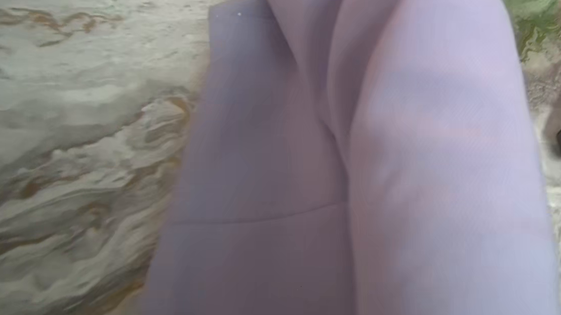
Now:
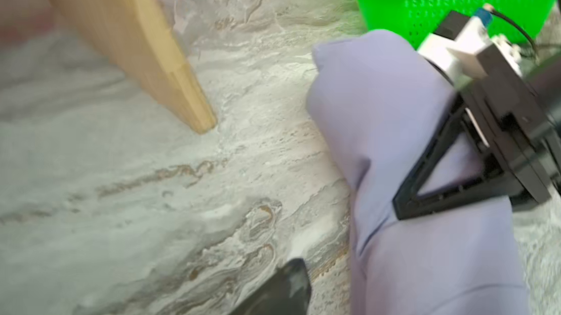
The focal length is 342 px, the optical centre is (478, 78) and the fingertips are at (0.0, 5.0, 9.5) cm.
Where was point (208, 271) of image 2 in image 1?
[59, 187]
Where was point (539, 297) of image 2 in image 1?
out of view
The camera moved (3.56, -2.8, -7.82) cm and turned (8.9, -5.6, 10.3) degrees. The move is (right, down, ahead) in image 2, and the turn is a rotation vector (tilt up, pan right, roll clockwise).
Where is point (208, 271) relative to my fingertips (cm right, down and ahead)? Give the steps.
In image 1: (59, 187)
Lens distortion: small
Without the rotation = (59, 187) rotated by (-8.9, 5.6, -10.3) degrees = (135, 304)
Shift in x = 135 - 208 = -73 px
Pixels from centre = 135 - 478 = -343 px
Depth = (focal length × move right - pixels from centre × move ahead) / shift = (342 × 3.56 - (-343) × (-7.82)) / (-73) = (1217.52 - 2682.26) / (-73) = -1464.74 / (-73) = 20.1 cm
Right of the camera ≈ -15.9 cm
Down from the camera ≈ 10.7 cm
Offset = (right, down, depth) - fingertips = (-15.9, 10.7, 20.1) - (0.0, 5.0, 9.5) = (-15.9, 5.7, 10.6) cm
Would the fingertips close on that exact spot? no
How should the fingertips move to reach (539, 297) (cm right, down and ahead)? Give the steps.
In image 1: out of view, so can't triangulate
Estimated depth ≈ 21.0 cm
Right of the camera ≈ 3.8 cm
Down from the camera ≈ 12.6 cm
Offset = (right, down, depth) - fingertips = (3.8, 12.6, 21.0) - (0.0, 5.0, 9.5) = (3.8, 7.6, 11.5) cm
Would the fingertips close on that exact spot? no
